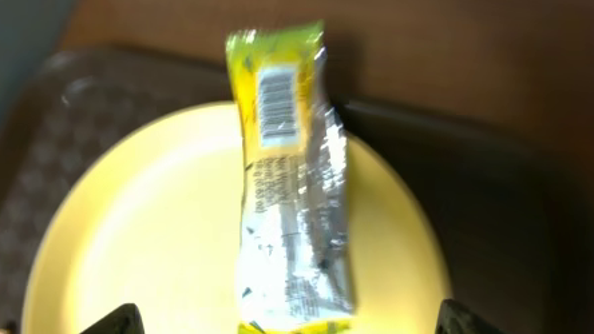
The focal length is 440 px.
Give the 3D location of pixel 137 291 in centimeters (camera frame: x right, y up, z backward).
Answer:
(-7.6, -6.0, -20.2)

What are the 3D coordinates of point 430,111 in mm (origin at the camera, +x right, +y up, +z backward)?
(64, 26, -212)

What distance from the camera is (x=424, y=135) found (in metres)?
0.21

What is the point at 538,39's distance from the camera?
21.5 centimetres

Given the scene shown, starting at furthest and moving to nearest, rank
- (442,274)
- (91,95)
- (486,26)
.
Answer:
(91,95) > (486,26) > (442,274)

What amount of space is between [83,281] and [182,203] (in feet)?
0.20

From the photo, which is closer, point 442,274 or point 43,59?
point 442,274

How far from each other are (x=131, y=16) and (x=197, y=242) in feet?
0.48

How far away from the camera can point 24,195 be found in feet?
0.76

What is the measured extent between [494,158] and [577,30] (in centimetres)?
7.7

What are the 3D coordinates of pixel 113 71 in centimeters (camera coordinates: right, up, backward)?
(-10.5, 5.4, -24.5)

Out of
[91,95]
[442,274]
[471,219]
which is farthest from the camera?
[91,95]

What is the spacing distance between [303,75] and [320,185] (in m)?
0.04

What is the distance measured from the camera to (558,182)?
19.4 cm

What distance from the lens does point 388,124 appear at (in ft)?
0.69

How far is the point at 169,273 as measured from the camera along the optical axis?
202mm

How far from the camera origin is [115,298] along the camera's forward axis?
7.98 inches

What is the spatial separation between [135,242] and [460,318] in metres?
0.17

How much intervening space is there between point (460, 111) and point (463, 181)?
0.03 m

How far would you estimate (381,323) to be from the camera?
0.582ft

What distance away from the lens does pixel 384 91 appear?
219mm

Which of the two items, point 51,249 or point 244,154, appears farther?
point 51,249

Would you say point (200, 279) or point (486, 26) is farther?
point (486, 26)
